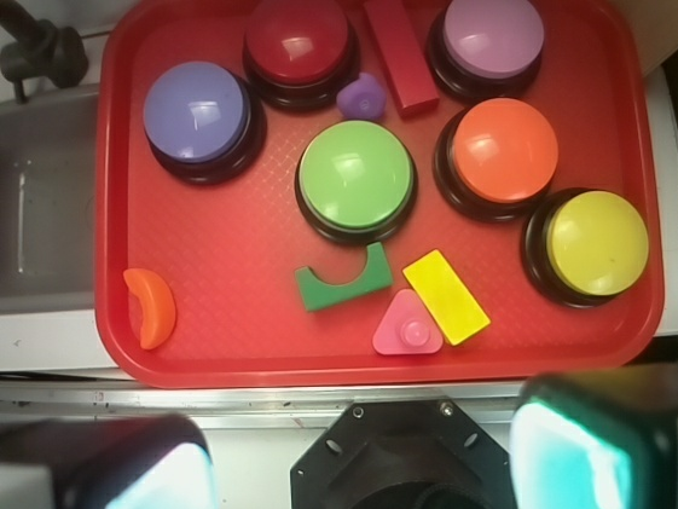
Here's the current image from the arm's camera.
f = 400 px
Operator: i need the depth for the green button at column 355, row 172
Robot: The depth is 25.6 centimetres.
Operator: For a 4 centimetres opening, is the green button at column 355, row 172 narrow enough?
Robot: No.
